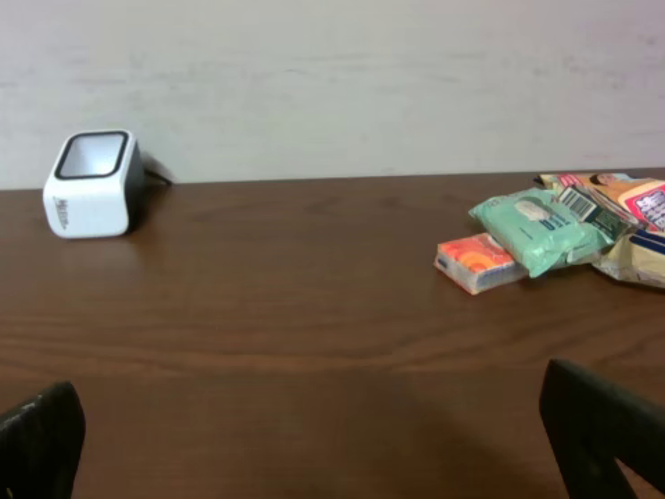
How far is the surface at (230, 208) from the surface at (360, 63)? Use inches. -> Approximately 9.4 inches
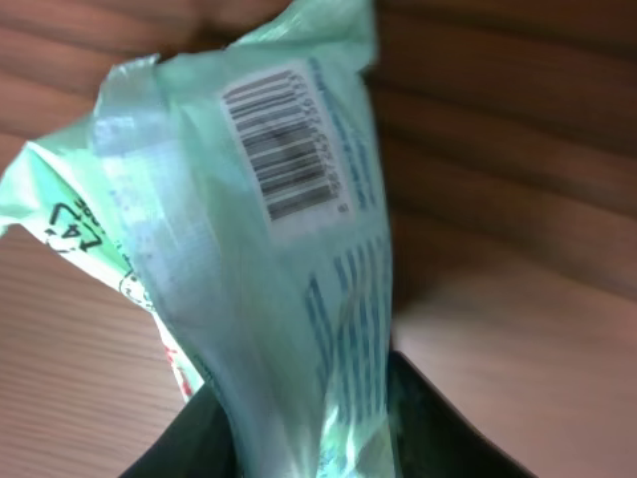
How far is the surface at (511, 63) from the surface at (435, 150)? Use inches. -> Approximately 0.9 inches
